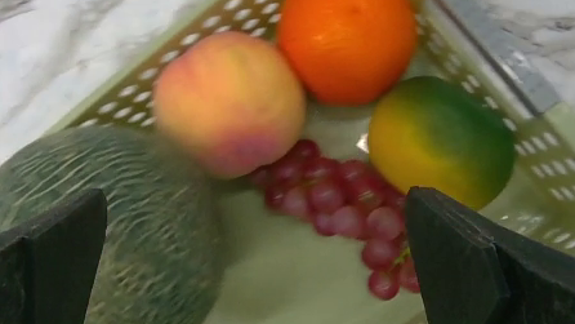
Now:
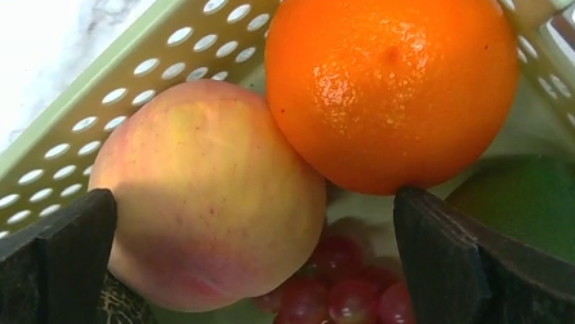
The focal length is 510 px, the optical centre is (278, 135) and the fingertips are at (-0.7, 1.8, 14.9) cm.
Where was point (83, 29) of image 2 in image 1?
[67, 33]
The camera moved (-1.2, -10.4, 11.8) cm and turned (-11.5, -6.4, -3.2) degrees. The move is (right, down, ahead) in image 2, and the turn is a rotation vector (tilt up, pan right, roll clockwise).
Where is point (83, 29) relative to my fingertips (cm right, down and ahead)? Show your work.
Match in image 1: (67, 33)
Lens distortion: small
With the camera's turn undone = (67, 33) rotated by (11.5, 6.4, 3.2) degrees = (129, -84)
Shift in y = -84 − 29 = -113 px
Pixels from centre = -84 − 135 = -219 px
Depth = (focal length × move down − pixels from centre × move ahead) ÷ shift = (510 × (-10.4) − (-219) × 11.8) ÷ (-113) = (-5304 − (-2584.2)) ÷ (-113) = -2719.8 ÷ (-113) = 24.1 cm
Right of the camera = (x − centre x) × depth ÷ focal length = (83 − 278) × 24.1 ÷ 510 = -9.2 cm
Down from the camera = (y − centre y) × depth ÷ focal length = (29 − 135) × 24.1 ÷ 510 = -5.0 cm
Offset = (right, down, depth) − fingertips = (-9.2, -5.0, 24.1) − (-0.7, 1.8, 14.9) = (-8.5, -6.8, 9.2) cm
Between the fingers? no
